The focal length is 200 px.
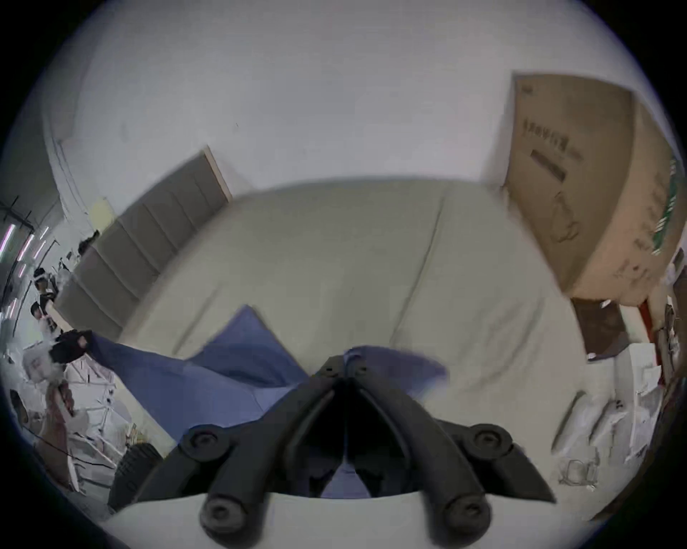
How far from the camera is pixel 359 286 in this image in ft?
1.42

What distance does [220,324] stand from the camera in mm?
436

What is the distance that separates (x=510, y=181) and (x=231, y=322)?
1.08 m

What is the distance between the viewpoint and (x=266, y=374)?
1.074ft

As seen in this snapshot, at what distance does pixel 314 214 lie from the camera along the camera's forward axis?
690 mm

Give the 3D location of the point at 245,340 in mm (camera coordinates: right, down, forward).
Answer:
(-210, 142, 390)

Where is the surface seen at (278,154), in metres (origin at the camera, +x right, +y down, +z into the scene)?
(-0.321, -0.596, 0.864)

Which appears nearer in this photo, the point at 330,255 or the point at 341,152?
the point at 330,255

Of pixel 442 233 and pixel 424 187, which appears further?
pixel 424 187

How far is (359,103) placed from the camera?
0.61 m

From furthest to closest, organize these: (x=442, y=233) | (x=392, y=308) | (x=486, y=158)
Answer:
(x=486, y=158)
(x=442, y=233)
(x=392, y=308)

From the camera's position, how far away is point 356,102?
0.60 m

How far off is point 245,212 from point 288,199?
0.23 meters

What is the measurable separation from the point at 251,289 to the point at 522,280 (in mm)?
669

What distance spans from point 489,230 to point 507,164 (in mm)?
444

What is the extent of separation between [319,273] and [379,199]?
37.6cm

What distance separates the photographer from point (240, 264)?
0.58 meters

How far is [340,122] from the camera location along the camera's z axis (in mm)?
687

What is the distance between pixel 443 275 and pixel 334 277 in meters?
0.24

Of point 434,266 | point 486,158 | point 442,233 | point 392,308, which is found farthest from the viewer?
point 486,158

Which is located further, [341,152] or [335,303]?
[341,152]

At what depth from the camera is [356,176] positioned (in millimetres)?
860

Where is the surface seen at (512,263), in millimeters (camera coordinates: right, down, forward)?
(414, -29, 385)
